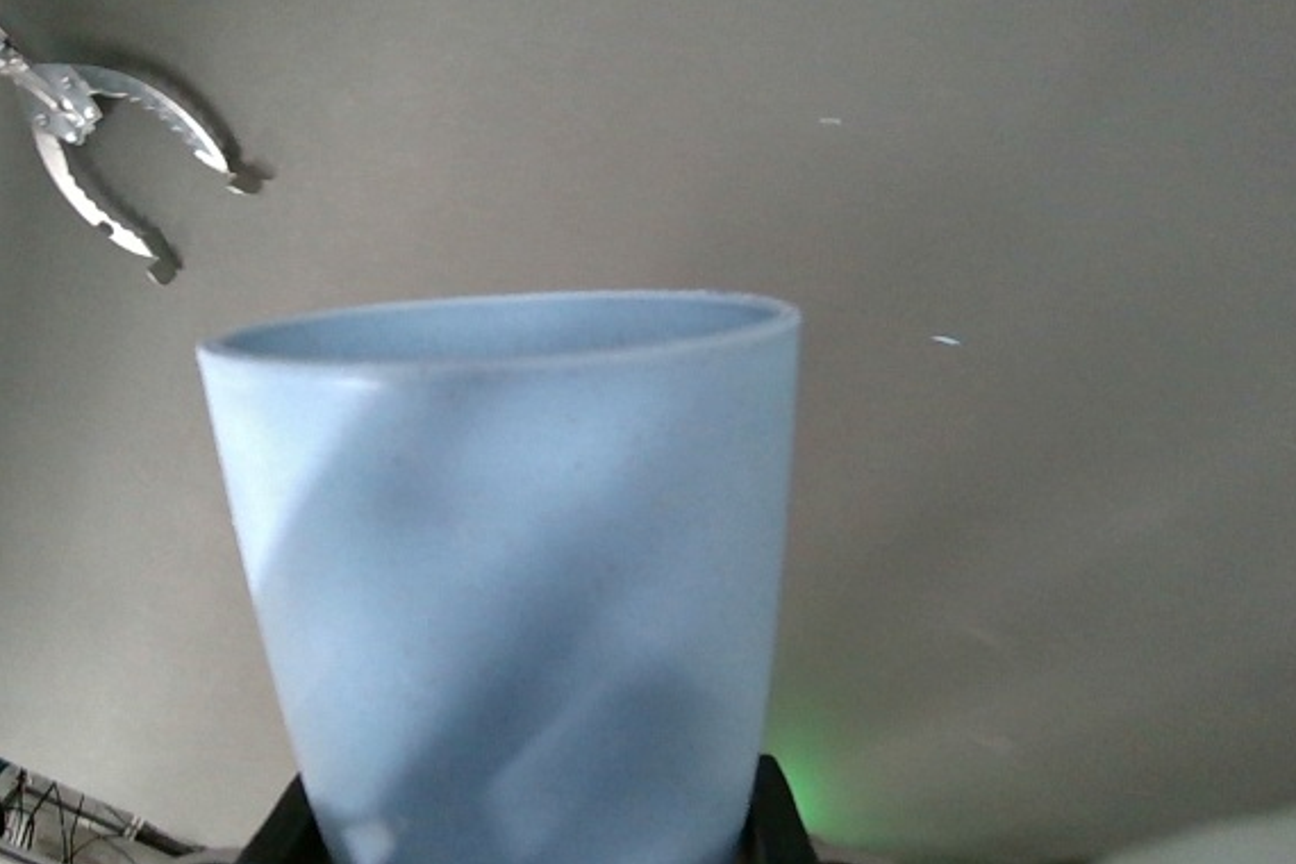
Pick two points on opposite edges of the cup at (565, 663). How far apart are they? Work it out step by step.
Real size: about 6.3 cm
Opposite edges: (269, 663), (769, 663)
Apparent size = 769 - 269 = 500 px
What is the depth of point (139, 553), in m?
0.830
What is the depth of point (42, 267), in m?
0.621
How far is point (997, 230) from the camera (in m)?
0.470
